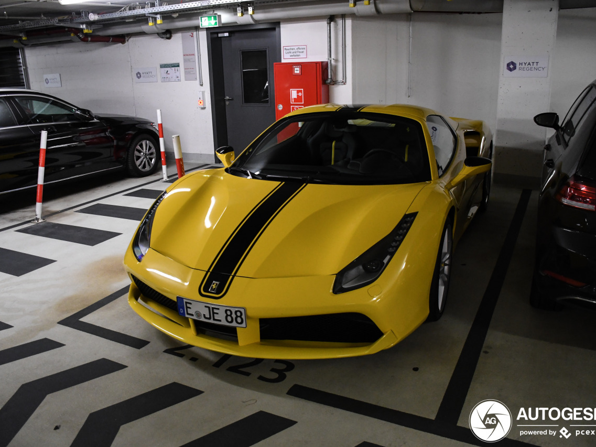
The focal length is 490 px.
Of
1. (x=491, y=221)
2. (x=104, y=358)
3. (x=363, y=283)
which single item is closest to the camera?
(x=363, y=283)

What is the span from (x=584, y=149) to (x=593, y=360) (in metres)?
1.15

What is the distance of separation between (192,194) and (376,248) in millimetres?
1355

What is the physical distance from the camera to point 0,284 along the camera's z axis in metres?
3.94

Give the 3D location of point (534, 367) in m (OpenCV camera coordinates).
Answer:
(1.27, 0.77, 2.63)

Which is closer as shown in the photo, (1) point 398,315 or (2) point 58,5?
(1) point 398,315

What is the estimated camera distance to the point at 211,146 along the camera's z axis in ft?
28.6

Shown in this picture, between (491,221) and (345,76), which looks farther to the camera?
(345,76)

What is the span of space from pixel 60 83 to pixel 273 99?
535cm

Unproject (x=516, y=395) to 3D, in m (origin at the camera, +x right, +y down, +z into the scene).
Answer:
(1.07, 0.85, 2.41)

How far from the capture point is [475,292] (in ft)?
11.6

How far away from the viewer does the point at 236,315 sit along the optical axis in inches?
91.9

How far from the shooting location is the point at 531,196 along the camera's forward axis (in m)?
5.98

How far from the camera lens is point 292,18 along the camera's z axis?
23.8ft

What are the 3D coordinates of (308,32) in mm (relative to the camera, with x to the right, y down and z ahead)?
(157, -2852, 7317)

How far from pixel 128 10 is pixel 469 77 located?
543 centimetres

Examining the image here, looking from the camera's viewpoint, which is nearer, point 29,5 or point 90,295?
point 90,295

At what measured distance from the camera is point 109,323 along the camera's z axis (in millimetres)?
3250

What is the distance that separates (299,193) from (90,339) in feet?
5.21

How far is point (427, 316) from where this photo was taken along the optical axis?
2876 millimetres

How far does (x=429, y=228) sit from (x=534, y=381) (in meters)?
0.94

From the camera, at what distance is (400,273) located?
239 centimetres

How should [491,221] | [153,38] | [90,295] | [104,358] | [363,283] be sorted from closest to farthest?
[363,283] < [104,358] < [90,295] < [491,221] < [153,38]
